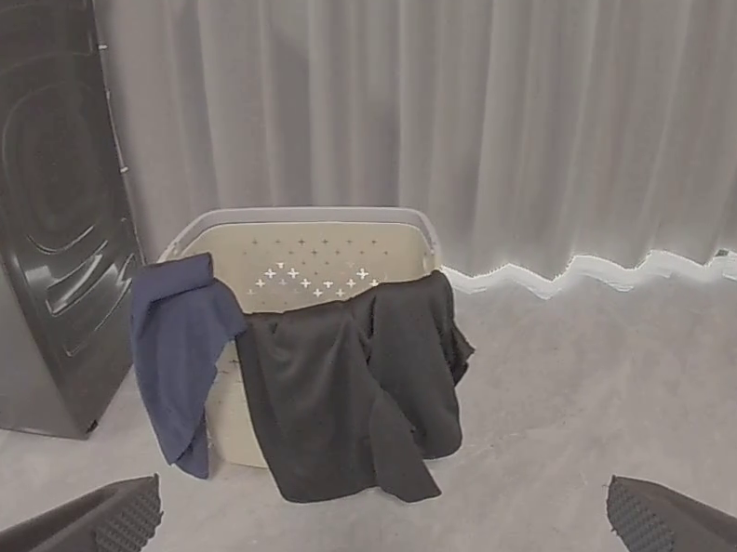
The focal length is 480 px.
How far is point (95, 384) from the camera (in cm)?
79.8
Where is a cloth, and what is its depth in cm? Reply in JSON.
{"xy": [187, 317], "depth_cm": 53.4}
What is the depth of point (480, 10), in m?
0.930
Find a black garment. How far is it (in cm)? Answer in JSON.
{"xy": [348, 382], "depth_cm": 56.5}
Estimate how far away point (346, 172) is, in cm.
108.9
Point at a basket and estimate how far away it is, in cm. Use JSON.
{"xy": [280, 257], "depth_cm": 81.3}
